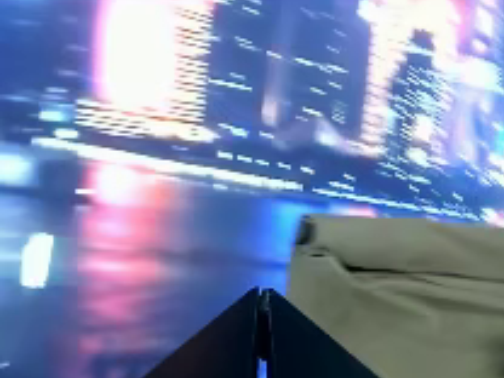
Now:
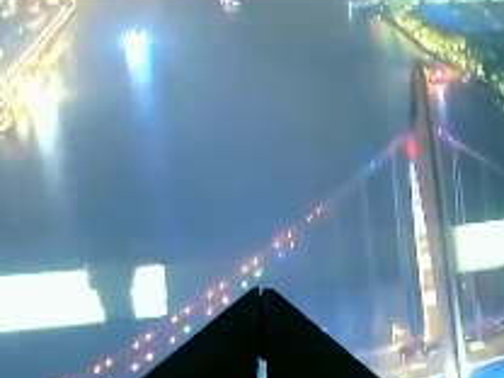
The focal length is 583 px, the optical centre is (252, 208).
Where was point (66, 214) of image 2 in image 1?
out of view
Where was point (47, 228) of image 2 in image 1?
out of view
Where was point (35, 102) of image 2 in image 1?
out of view
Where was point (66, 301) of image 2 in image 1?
out of view
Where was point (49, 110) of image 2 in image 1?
out of view
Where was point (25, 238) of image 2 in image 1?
out of view
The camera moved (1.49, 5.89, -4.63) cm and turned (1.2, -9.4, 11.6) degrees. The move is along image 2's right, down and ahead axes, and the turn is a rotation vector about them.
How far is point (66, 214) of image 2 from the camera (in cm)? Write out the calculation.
In image 1: out of view, so can't triangulate
Depth ≈ 43.9 cm
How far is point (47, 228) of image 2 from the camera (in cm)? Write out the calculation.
In image 1: out of view, so can't triangulate
Depth ≈ 43.6 cm
